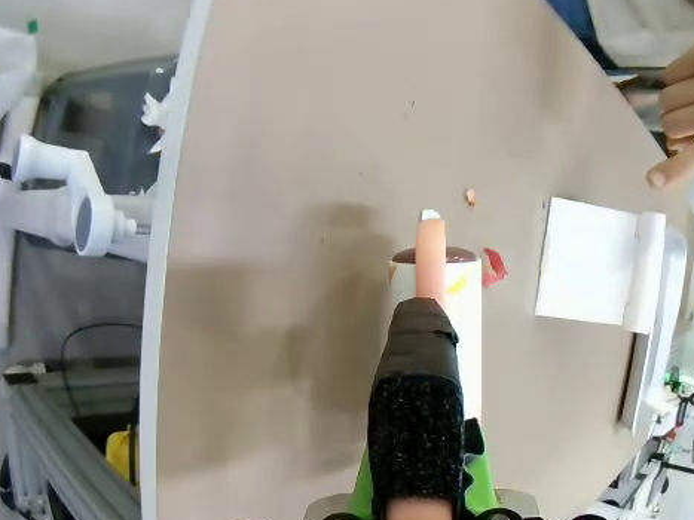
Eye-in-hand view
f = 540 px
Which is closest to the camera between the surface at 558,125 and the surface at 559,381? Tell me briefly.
Looks like the surface at 558,125.
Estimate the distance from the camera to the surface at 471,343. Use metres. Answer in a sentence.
Its depth is about 0.227 m.
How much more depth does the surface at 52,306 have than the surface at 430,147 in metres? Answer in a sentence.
The gap is 0.566 m.
